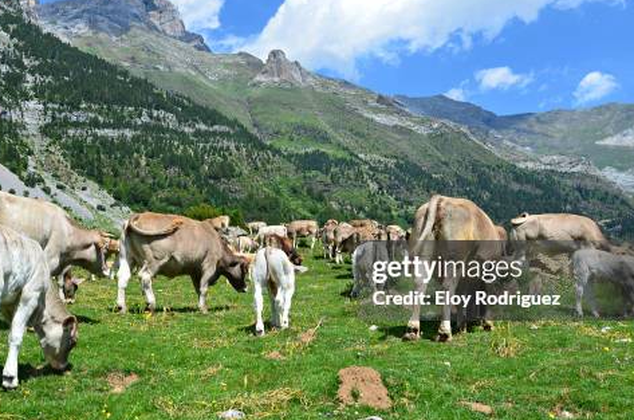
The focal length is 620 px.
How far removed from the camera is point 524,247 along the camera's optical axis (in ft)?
109

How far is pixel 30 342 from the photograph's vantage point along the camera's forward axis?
52.3 feet

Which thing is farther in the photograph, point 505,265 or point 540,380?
point 505,265

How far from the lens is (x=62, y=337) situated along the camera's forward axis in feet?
44.2

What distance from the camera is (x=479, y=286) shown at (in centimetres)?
2140

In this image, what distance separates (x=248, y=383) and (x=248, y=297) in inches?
707

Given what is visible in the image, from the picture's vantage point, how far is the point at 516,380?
14.2 meters

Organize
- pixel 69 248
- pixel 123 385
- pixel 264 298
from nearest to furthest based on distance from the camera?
pixel 123 385
pixel 69 248
pixel 264 298

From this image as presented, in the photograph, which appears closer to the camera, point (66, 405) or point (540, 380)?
point (66, 405)

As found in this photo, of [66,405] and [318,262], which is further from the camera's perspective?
[318,262]

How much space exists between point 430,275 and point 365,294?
483 inches

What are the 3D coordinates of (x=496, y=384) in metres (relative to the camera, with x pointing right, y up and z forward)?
(3.91, -3.81, 13.95)

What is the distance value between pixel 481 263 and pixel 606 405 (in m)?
8.90

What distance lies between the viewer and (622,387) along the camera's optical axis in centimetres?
1335

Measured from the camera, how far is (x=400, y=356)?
1624cm

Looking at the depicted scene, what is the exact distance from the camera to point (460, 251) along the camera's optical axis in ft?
64.0

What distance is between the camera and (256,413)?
463 inches

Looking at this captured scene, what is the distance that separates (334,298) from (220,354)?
51.3ft

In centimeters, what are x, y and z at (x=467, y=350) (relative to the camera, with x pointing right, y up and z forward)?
(404, -380, 1716)

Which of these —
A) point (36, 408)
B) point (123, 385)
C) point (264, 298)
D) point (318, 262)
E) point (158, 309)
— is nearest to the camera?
point (36, 408)

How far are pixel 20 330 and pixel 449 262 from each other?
12.2 m

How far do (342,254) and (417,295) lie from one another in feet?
136

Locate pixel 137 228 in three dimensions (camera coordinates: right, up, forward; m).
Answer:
(-6.74, -0.71, 22.98)
